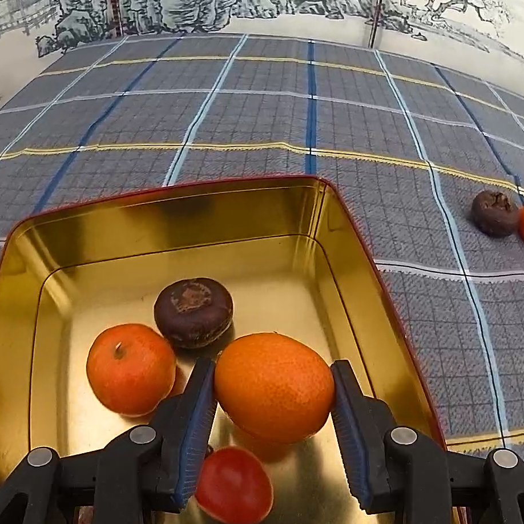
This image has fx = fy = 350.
If the image were rotated by 180 degrees, would the small tangerine near (x=131, y=369) lie to the left or right of the large orange near (x=274, y=386)?
Right
From the camera's view, the red fruit near (x=234, y=486) is not on which side of the small tangerine near (x=131, y=369): right or left?
Left
If a printer prints this photo starting from its bottom edge, which of the large orange near (x=274, y=386) or the red fruit near (x=234, y=486) gets printed first?
The red fruit
